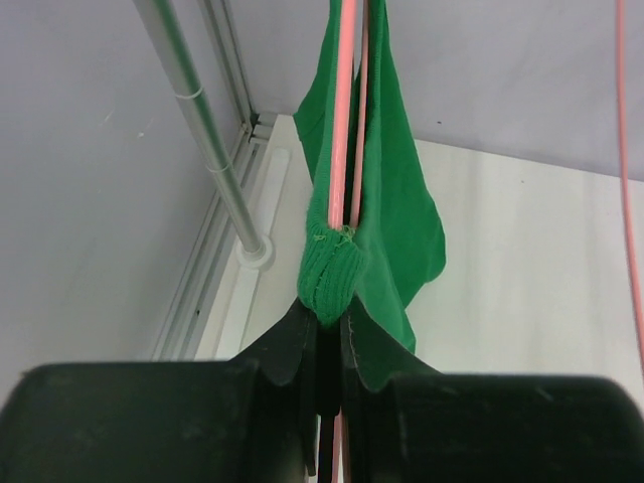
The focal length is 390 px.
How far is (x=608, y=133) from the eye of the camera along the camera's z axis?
591mm

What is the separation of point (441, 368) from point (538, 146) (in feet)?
1.323

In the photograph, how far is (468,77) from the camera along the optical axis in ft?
1.838

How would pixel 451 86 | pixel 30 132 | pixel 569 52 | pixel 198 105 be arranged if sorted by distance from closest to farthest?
pixel 198 105
pixel 30 132
pixel 569 52
pixel 451 86

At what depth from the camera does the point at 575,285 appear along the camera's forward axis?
58.6 cm

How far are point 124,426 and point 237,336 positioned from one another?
1.765ft

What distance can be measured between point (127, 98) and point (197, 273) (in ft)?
0.935

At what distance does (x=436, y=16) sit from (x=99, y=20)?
0.379m

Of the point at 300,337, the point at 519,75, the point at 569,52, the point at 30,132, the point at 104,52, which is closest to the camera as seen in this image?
the point at 300,337

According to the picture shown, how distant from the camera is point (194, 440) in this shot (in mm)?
30

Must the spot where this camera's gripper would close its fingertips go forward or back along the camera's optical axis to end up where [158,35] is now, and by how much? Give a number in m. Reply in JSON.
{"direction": "forward", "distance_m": 0.086}

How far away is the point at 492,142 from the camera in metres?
0.669

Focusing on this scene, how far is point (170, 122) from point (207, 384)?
54.1 centimetres

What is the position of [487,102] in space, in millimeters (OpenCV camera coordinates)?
(243, -213, 593)

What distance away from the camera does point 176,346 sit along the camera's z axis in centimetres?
56.8

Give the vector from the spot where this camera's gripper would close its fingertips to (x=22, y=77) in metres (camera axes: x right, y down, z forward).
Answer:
(-0.234, -0.145, 0.148)

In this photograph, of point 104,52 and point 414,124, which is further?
point 414,124

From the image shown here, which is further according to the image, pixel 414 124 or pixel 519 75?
pixel 414 124

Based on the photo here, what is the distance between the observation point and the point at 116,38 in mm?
383

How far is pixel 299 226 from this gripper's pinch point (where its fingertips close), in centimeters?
48.2

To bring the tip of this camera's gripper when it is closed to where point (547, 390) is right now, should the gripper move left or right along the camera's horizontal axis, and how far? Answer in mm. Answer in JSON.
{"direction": "right", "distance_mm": 17}

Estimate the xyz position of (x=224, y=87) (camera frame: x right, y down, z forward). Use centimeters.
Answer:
(-16.7, -25.3, 63.7)

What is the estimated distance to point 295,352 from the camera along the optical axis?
0.083 m

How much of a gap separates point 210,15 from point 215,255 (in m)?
0.344

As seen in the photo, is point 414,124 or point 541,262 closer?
point 541,262

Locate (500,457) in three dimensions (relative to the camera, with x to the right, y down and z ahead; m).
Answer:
(0.013, 0.016, 0.029)

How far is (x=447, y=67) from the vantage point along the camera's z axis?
554 millimetres
